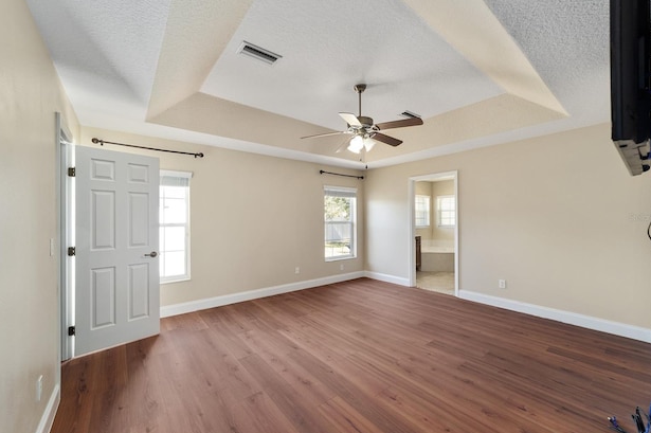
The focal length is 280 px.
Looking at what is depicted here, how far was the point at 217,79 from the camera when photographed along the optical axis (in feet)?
10.2

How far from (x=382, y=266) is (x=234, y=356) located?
3.93m

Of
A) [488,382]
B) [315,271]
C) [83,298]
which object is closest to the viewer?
[488,382]

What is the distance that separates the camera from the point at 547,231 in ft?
12.5

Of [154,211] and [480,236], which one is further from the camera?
[480,236]

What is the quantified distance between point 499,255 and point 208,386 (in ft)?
13.8

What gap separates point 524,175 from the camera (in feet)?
13.2

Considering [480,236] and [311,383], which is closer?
[311,383]

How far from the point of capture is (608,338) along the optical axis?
10.4 ft

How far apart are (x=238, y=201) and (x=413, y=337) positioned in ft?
10.6

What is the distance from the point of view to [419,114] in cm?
419

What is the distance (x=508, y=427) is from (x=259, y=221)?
13.3 feet

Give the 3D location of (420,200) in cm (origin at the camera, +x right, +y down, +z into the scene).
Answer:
(296, -49, 876)

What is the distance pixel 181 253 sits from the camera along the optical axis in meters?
4.15

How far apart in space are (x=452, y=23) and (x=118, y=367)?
3.93 m

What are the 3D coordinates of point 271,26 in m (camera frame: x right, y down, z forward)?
(-0.42, -1.50, 2.24)

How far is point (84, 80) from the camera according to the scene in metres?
2.43

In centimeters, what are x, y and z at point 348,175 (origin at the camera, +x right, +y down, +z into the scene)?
(51, -90, 619)

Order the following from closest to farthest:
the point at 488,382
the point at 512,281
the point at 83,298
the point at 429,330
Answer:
the point at 488,382 < the point at 83,298 < the point at 429,330 < the point at 512,281

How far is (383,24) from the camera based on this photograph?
222cm

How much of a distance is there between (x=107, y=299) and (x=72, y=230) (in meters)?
0.79

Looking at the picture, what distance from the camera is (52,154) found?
6.82 feet

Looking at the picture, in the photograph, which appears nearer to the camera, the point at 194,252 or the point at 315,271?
the point at 194,252
